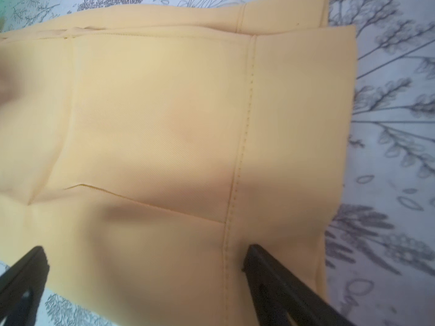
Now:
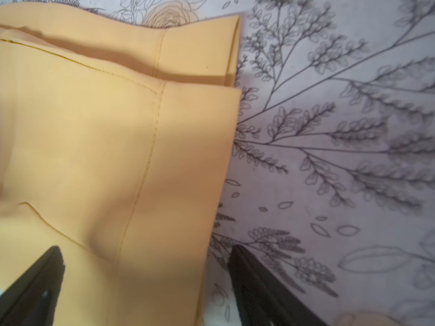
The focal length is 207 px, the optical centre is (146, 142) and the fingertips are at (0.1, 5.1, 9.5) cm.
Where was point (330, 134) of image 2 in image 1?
[409, 107]
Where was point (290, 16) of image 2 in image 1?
[353, 8]
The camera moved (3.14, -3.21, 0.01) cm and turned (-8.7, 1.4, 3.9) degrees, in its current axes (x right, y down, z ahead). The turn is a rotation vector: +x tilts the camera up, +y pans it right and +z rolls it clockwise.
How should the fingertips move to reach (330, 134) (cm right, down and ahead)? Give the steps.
Same point in image 1: (409, 107)
Lens distortion: small
With the camera's turn undone = (409, 107) rotated by (8.7, -1.4, -3.9) degrees = (403, 57)
Parallax in y = 57 - 134 = -77 px
Pixels from centre = 57 - 142 = -85 px
Depth = (focal length * move down - pixels from centre * move ahead) / parallax = (207 * (-3.21) - (-85) * 0.01) / (-77) = (-664.47 - (-0.85)) / (-77) = -663.62 / (-77) = 8.6 cm
Right of the camera = (x - centre x) * depth / focal length = (330 - 146) * 8.6 / 207 = 7.6 cm
Down from the camera = (y - centre y) * depth / focal length = (134 - 142) * 8.6 / 207 = -0.3 cm
From the fingertips = (right, down, depth) - fingertips = (7.6, -0.3, 8.6) - (0.1, 5.1, 9.5) = (7.5, -5.4, -0.9) cm
Between the fingers? no
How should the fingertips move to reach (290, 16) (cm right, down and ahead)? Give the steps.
Same point in image 1: (353, 8)
Lens distortion: small
With the camera's turn undone = (353, 8) rotated by (8.7, -1.4, -3.9) degrees = (357, -53)
Parallax in y = -53 - 16 = -69 px
Pixels from centre = -53 - 142 = -195 px
Depth = (focal length * move down - pixels from centre * move ahead) / parallax = (207 * (-3.21) - (-195) * 0.01) / (-69) = (-664.47 - (-1.95)) / (-69) = -662.52 / (-69) = 9.6 cm
Right of the camera ~ 6.7 cm
Down from the camera ~ -5.5 cm
From the fingertips = (right, down, depth) - fingertips = (6.7, -5.5, 9.6) - (0.1, 5.1, 9.5) = (6.6, -10.6, 0.1) cm
Between the fingers? no
